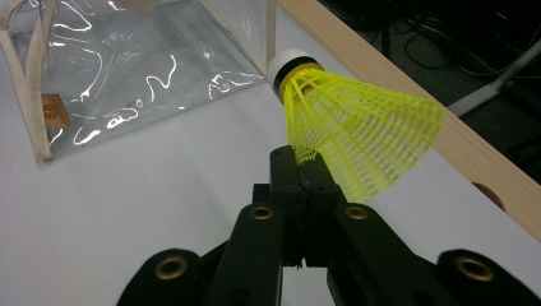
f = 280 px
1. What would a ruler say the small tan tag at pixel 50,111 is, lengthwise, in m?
I'd say 0.030 metres.
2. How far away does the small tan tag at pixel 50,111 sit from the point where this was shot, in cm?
That's 24.8 centimetres.
